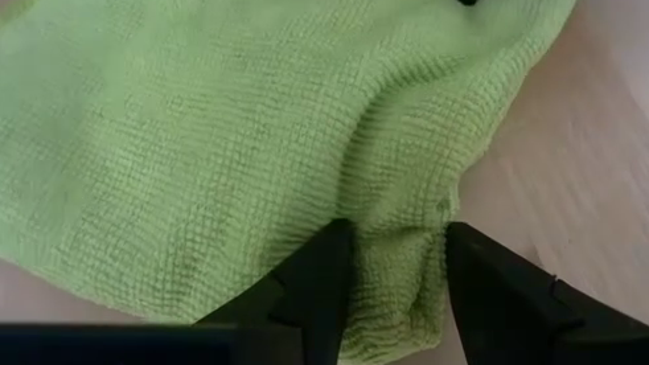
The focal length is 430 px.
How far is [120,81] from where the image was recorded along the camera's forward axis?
0.432 feet

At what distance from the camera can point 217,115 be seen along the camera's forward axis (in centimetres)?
12.3

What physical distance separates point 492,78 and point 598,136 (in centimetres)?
3.2

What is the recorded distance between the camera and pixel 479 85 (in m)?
0.10

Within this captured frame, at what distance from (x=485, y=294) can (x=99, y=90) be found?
0.395ft

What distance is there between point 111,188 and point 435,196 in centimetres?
8.6

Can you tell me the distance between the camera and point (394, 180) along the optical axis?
10.6cm

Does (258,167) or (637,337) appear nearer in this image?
(637,337)

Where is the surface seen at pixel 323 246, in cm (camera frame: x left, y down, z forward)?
(0.0, 1.3, 8.8)

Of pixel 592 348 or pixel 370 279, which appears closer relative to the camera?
pixel 592 348

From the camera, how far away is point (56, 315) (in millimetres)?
113

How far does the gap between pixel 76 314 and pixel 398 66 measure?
0.341 feet

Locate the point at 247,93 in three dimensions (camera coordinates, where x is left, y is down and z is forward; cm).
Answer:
(2.1, -2.5, 12.3)

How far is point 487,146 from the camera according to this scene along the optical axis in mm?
108

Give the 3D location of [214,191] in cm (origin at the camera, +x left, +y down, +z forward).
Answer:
(2.8, 0.2, 11.4)

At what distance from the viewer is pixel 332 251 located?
0.09 metres

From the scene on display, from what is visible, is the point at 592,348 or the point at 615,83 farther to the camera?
the point at 615,83

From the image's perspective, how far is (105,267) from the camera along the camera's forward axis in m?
0.11

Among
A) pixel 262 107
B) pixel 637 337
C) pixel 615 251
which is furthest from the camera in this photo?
pixel 262 107

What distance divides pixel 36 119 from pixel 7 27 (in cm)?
3.7

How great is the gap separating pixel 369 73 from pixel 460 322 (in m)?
0.07

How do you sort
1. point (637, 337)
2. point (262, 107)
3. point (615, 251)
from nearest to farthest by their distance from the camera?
point (637, 337), point (615, 251), point (262, 107)

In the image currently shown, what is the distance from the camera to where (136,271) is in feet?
0.36
